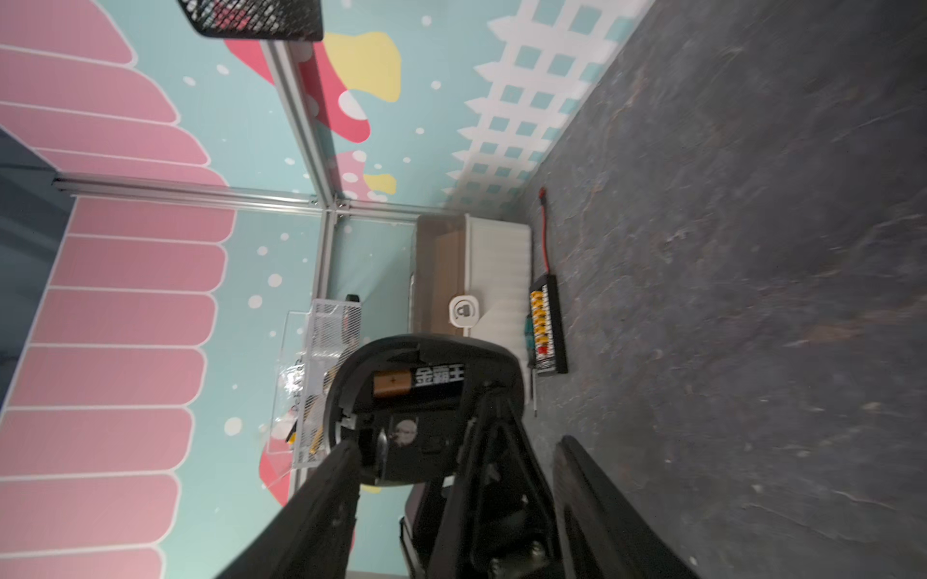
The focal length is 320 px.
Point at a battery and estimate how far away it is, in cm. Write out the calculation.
Location: (416, 384)
Edge pixels: (373, 385), (465, 374)
Apparent size = √((465 - 373)² + (385 - 374)²) = 93 px
Physical size ≈ 4.1 cm
Distance from the camera = focal length × physical size / apparent size = 320 × 4.1 / 93 = 14.1 cm
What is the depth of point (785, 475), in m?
0.211
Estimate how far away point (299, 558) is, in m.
0.061
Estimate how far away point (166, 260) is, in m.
0.687
